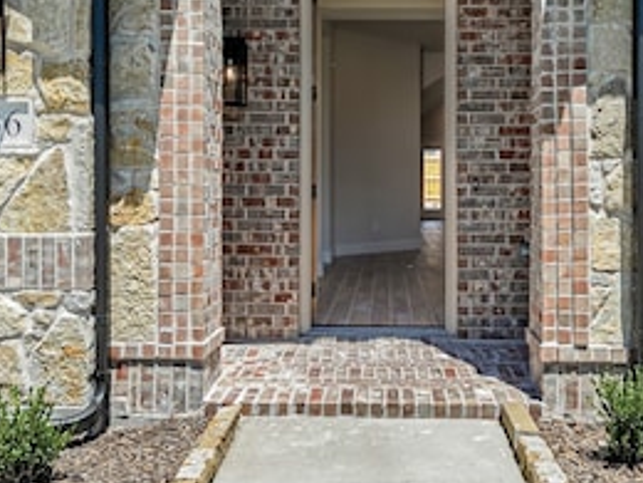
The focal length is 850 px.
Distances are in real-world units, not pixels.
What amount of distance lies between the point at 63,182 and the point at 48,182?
80mm

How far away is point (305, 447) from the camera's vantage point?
4.51 m

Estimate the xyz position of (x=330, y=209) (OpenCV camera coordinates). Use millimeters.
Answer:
(136, -456, 11575)

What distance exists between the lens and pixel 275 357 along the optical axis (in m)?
5.90

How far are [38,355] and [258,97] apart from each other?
8.23 feet

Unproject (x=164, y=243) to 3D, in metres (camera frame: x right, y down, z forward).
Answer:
(-0.87, 0.00, 4.85)

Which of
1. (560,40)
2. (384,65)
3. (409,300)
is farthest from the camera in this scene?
(384,65)

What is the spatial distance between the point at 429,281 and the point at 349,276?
37.5 inches

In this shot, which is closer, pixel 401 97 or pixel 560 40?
pixel 560 40

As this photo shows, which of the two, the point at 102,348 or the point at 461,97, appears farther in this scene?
the point at 461,97

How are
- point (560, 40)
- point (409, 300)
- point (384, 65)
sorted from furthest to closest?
point (384, 65) → point (409, 300) → point (560, 40)

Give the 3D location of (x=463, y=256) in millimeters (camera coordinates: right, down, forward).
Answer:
(1072, 103, 6321)

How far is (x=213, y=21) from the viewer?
504 centimetres

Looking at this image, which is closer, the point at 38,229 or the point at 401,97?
the point at 38,229

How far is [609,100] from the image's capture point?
456 centimetres

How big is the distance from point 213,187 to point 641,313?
2570mm

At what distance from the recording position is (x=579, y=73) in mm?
4560

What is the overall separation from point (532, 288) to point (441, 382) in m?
0.79

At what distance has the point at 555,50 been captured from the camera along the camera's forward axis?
4.61 m

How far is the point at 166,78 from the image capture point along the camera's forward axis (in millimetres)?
4750

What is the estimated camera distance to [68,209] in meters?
4.71

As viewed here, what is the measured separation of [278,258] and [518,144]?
78.4 inches

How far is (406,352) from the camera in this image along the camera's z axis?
19.4 ft
